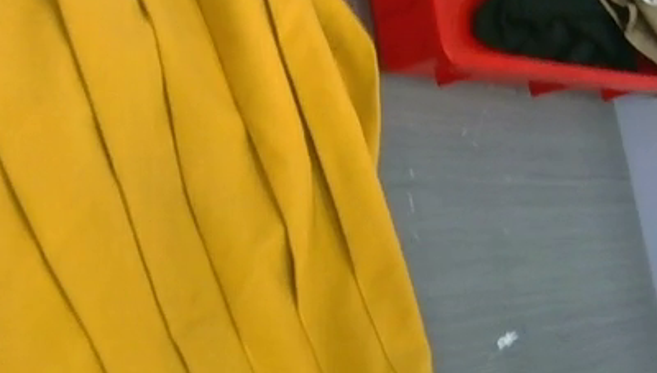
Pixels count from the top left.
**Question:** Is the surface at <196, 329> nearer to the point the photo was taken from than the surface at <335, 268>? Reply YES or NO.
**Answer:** YES

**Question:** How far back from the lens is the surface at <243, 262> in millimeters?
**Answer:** about 452 mm

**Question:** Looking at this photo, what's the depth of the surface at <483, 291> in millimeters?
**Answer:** about 667 mm

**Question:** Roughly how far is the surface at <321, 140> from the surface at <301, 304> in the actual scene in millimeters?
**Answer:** about 111 mm

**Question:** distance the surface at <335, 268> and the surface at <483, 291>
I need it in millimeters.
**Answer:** about 213 mm

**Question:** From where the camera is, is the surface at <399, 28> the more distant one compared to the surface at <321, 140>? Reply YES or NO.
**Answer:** YES

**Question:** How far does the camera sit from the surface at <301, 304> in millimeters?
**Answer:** about 489 mm

